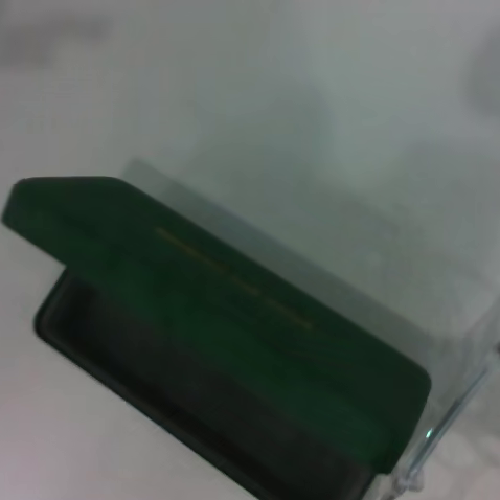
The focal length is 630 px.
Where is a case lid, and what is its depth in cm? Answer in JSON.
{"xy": [349, 389], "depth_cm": 19.9}
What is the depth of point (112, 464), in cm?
28.1
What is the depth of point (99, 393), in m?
0.286
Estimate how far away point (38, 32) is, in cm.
31.4
